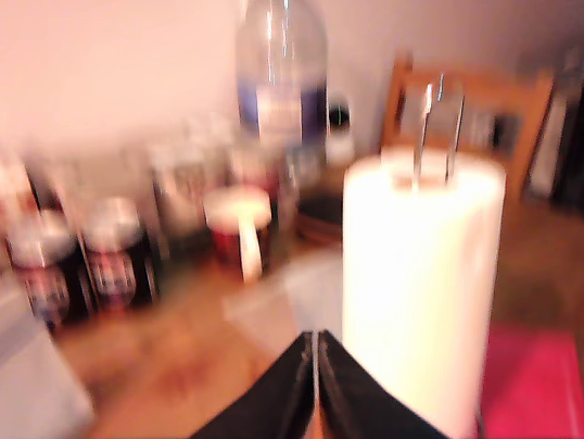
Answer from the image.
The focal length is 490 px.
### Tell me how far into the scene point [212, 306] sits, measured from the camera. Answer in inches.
22.6 inches

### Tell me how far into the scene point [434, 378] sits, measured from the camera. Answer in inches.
13.0 inches

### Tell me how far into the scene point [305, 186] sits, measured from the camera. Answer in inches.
34.7 inches

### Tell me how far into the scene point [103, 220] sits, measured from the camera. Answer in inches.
21.1 inches

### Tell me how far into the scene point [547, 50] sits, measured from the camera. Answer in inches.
64.4 inches

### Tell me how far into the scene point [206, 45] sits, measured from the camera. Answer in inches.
31.8 inches

